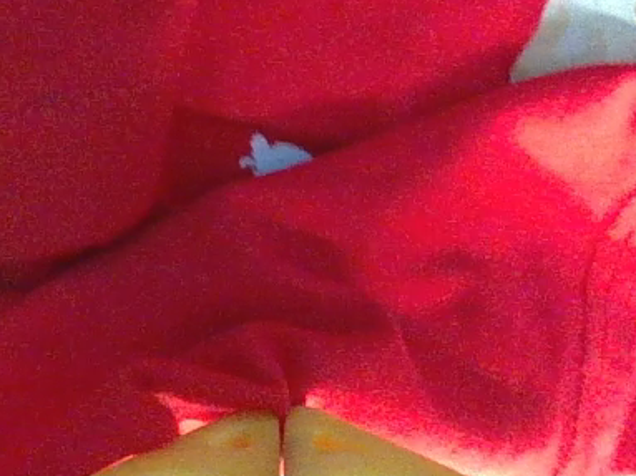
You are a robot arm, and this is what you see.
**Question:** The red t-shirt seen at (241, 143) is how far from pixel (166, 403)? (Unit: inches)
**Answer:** approximately 1.9in

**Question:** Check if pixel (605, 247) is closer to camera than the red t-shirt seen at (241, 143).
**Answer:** no

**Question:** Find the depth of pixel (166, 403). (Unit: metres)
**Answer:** approximately 0.102m

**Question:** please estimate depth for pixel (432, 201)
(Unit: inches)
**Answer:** approximately 4.9in

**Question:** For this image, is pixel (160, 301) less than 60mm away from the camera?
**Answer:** no

